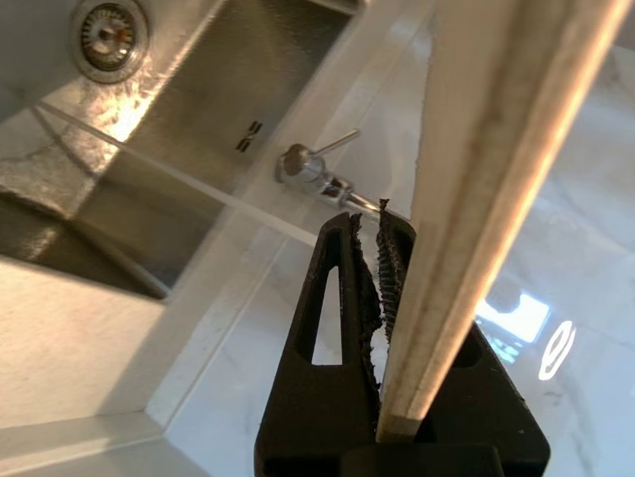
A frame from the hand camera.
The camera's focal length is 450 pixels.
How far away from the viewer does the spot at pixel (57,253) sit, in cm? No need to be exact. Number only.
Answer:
54
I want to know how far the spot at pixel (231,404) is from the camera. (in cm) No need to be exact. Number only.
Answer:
62
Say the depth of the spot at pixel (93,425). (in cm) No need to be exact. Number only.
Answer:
53
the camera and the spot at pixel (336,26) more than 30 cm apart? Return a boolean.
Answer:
true
